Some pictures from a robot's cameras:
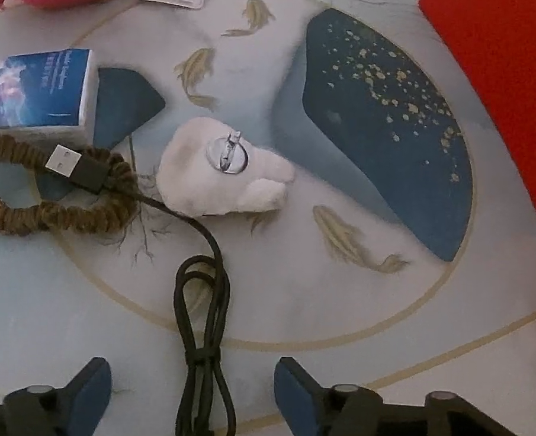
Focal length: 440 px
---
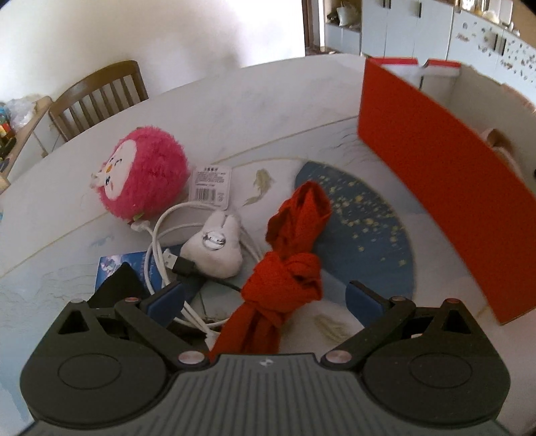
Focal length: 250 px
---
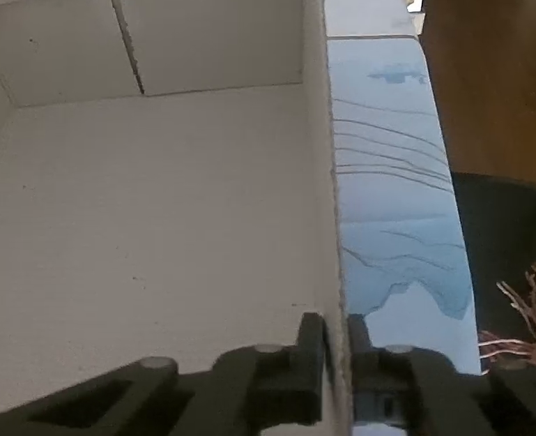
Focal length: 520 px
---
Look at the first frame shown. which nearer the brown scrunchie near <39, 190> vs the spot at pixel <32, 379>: the spot at pixel <32, 379>
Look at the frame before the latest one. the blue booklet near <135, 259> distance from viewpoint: 0.193m
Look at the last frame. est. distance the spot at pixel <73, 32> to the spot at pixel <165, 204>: 0.112m
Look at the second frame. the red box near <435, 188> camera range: 0.191m
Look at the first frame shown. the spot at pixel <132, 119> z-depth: 0.215m
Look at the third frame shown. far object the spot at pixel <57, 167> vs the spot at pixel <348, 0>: the spot at pixel <348, 0>
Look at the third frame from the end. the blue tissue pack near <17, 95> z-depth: 0.178m
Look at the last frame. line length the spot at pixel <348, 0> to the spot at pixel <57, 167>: 0.233m
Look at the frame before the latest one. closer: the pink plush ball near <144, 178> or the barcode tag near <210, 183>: the pink plush ball
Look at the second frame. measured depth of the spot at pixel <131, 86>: 0.836m
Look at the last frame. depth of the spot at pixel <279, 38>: 0.268m
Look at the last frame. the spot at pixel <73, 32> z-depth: 0.264m
